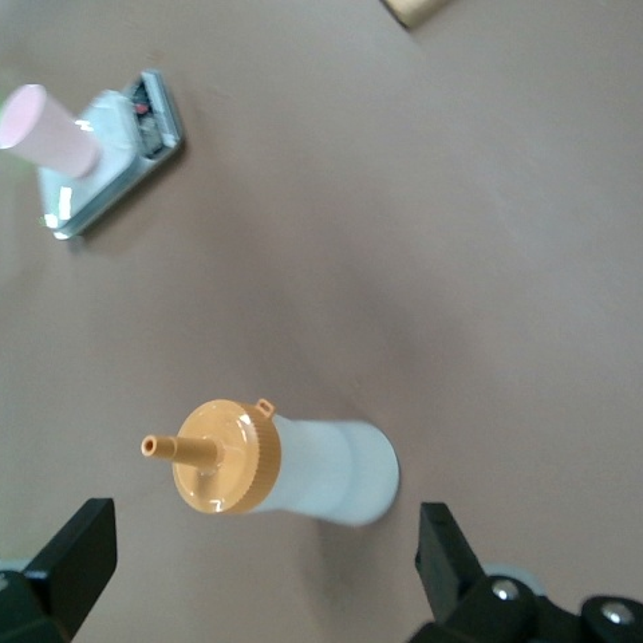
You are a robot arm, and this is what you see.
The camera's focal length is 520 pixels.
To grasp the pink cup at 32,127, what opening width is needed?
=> 69 mm
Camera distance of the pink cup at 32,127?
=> 524 mm
